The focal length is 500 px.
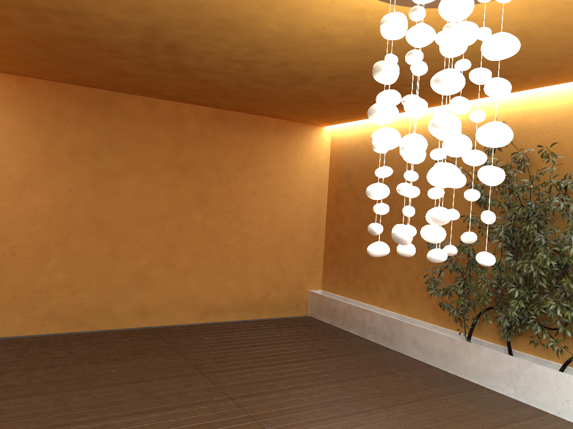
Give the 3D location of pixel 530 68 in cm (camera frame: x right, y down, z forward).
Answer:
(207, -123, 420)

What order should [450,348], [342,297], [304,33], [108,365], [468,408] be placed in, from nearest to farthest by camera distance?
1. [304,33]
2. [468,408]
3. [108,365]
4. [450,348]
5. [342,297]

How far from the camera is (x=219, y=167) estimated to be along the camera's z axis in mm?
6954

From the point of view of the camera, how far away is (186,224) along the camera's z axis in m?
6.74

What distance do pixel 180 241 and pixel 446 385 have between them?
3.75 meters

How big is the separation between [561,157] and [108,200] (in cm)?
507

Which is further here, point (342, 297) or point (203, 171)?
point (342, 297)

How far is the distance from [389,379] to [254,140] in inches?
150

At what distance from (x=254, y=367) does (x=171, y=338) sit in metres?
1.39

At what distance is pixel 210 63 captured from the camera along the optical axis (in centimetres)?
467

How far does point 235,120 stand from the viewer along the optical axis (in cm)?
704

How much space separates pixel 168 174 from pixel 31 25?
289 cm

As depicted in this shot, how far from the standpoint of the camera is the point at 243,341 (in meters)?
6.11

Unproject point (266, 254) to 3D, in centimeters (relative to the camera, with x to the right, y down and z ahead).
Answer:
(-30, 60, 740)

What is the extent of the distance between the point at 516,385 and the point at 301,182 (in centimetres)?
412

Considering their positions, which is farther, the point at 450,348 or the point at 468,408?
the point at 450,348

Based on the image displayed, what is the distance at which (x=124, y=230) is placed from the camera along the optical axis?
6328 millimetres

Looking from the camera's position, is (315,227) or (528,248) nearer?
(528,248)

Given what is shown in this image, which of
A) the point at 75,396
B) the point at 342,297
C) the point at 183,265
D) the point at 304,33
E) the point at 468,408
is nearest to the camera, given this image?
the point at 304,33

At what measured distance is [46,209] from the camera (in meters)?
5.86

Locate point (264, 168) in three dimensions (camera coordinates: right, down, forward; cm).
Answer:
(-32, -68, 732)

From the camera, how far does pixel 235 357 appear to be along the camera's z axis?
5.44 m

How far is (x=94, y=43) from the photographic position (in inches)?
168
